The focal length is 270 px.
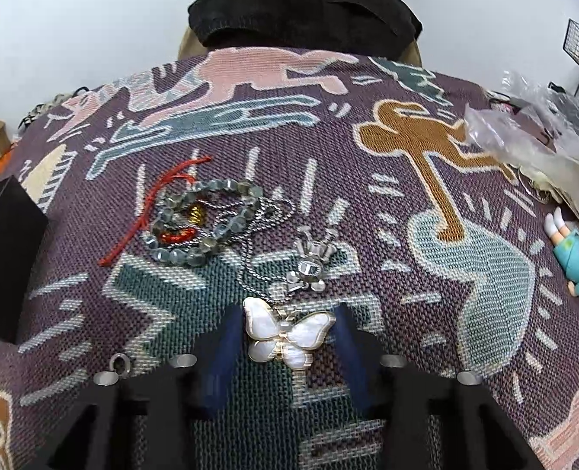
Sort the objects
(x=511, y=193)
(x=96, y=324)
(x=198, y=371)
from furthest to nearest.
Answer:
(x=511, y=193), (x=96, y=324), (x=198, y=371)

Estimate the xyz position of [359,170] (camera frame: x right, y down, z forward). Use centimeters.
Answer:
(5.1, -4.7, 18.6)

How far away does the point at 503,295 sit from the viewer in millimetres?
126

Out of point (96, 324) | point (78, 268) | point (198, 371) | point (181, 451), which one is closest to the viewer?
point (181, 451)

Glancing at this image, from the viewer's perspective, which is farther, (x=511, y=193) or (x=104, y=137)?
(x=104, y=137)

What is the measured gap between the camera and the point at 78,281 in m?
0.13

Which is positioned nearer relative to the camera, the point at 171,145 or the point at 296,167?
the point at 296,167

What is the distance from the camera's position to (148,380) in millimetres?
60

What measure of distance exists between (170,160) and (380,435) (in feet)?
0.76

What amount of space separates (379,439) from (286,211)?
5.38 inches

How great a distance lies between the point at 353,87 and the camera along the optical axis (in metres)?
0.28

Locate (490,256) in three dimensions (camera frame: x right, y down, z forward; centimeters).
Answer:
(13.6, 1.3, 14.2)

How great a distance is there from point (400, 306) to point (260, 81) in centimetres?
28.9

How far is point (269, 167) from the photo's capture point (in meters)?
0.19

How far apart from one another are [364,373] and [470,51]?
1162 millimetres

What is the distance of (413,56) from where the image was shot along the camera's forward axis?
1.341ft

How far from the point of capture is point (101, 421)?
0.132 feet

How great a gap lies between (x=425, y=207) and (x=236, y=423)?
172 mm

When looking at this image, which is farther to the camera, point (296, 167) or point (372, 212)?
point (296, 167)

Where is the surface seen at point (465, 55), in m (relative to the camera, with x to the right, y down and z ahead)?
(0.688, -0.710, 0.688)

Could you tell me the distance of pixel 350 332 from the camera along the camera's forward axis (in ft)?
0.29

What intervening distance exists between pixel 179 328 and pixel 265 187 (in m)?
0.10

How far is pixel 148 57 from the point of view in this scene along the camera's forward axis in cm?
115.8
